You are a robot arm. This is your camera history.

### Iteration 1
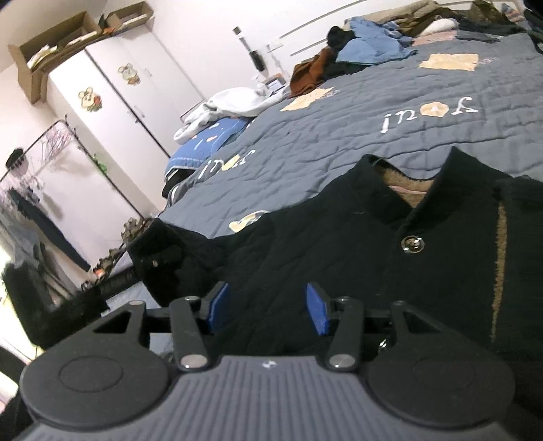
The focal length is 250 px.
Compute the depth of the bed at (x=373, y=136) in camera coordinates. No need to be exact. 16 inches
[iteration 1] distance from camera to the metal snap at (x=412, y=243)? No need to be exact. 7 inches

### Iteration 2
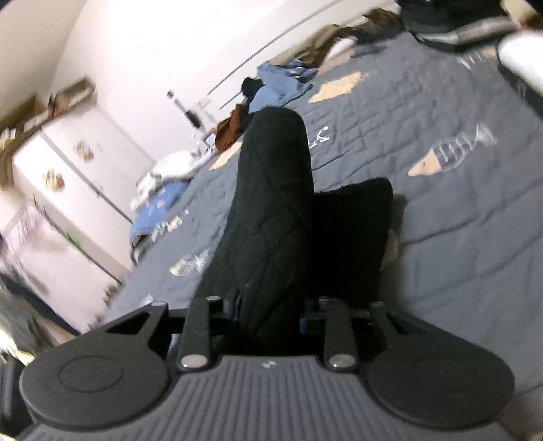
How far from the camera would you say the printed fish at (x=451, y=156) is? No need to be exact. 10 inches
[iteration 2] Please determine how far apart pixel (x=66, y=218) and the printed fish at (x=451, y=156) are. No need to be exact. 96 inches
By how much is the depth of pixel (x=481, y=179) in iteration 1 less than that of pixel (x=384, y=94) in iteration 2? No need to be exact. 12 inches

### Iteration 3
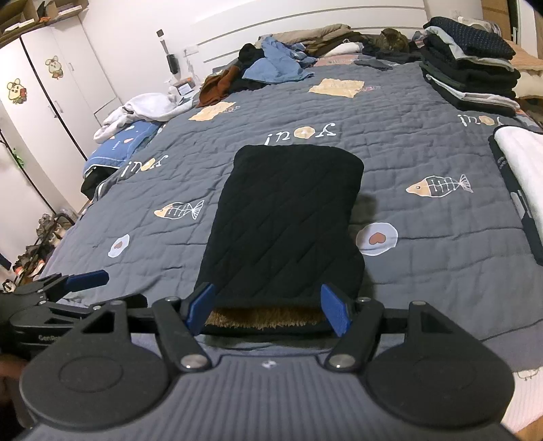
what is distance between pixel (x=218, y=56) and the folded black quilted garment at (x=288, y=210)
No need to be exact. 74 inches
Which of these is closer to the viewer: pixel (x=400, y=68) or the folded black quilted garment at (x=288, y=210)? the folded black quilted garment at (x=288, y=210)
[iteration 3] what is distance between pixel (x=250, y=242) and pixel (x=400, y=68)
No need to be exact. 43 inches
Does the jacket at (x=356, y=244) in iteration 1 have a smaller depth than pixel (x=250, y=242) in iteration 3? yep
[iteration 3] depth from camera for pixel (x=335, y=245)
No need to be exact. 11 inches
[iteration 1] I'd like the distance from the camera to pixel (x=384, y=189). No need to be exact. 8 inches
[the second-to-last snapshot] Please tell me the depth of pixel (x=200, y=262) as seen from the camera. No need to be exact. 20 inches
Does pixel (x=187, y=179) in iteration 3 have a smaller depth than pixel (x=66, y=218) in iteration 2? yep
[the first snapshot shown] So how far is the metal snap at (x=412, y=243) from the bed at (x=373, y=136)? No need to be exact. 11 inches
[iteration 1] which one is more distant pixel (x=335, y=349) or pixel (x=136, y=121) pixel (x=136, y=121)
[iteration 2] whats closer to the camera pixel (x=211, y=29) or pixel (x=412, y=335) pixel (x=412, y=335)
